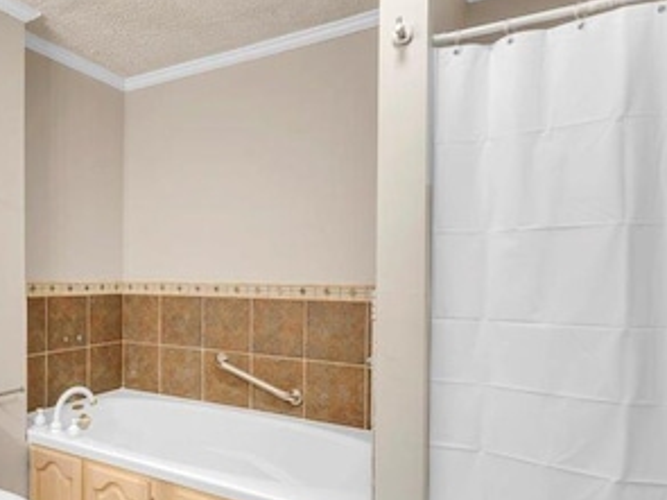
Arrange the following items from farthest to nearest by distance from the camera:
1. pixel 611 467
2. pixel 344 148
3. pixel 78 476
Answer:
pixel 344 148 > pixel 78 476 > pixel 611 467

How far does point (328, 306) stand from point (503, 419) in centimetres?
123

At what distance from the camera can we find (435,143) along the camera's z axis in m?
1.60

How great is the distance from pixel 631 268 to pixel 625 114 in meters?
0.35

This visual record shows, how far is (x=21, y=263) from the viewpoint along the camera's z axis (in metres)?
2.12

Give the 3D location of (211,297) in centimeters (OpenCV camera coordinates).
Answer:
(-69, 26, 284)

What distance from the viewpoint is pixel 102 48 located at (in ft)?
8.72

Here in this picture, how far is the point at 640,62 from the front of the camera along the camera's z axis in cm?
147

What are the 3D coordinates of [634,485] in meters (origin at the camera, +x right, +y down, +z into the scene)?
(0.66, 0.55, 1.42)

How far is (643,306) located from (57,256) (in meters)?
2.40

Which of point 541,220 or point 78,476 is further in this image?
point 78,476

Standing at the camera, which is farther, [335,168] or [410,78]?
[335,168]

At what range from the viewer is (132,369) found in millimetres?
2954

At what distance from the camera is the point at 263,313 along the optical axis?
2736 mm

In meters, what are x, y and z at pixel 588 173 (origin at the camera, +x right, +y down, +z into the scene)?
(0.57, -0.17, 1.48)

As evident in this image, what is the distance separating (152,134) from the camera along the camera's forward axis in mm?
3034

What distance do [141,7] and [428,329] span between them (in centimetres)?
185

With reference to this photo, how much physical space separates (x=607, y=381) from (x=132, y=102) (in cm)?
274

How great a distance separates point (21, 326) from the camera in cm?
212

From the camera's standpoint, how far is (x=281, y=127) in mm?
2784

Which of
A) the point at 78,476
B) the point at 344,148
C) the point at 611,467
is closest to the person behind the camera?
the point at 611,467

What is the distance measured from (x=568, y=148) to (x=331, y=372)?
1.49 m
